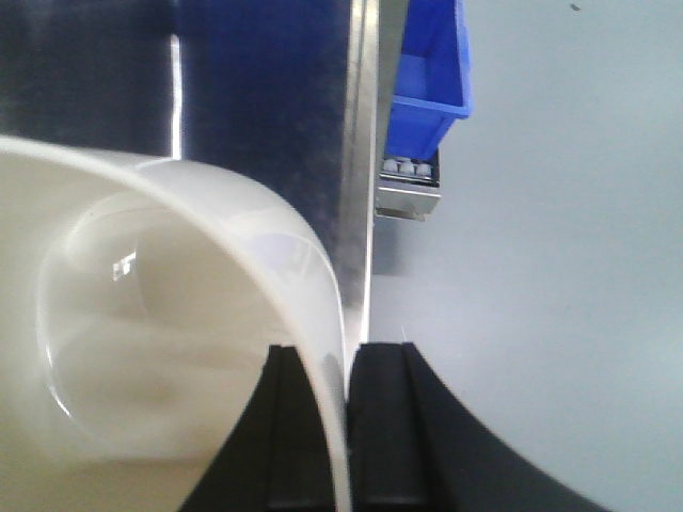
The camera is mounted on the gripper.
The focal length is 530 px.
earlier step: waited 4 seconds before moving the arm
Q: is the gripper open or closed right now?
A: looks closed, or nearly so
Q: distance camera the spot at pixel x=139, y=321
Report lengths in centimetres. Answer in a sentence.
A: Relative to the camera, the spot at pixel x=139, y=321 sits at a depth of 17.4 centimetres.
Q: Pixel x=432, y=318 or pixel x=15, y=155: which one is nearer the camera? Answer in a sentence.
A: Comparing pixel x=432, y=318 and pixel x=15, y=155, the smaller distance from the camera belongs to pixel x=15, y=155.
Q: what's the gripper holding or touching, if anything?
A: it seems to be holding the rim of a big whitish, round, hollow object.
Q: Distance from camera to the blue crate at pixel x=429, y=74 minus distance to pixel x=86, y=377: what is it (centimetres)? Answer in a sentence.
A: Along the depth axis, the blue crate at pixel x=429, y=74 lies beyond pixel x=86, y=377 by 97.4 centimetres.
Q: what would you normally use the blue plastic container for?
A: holding or storing things
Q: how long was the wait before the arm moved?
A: 4 seconds
